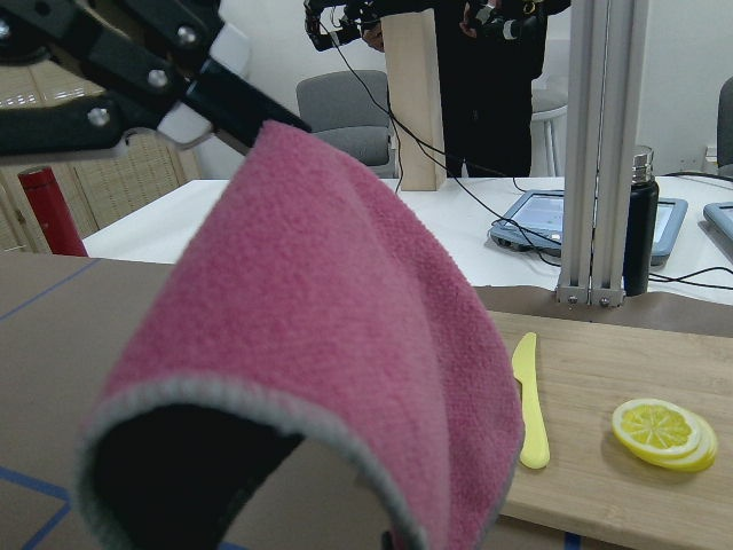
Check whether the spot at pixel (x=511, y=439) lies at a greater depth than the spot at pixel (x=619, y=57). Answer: No.
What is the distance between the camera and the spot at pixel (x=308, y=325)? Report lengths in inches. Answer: 4
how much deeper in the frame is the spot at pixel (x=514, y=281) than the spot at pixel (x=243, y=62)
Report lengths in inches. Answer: 26
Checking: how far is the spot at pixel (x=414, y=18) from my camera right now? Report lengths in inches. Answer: 45
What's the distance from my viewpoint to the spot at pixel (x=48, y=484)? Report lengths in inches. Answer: 19
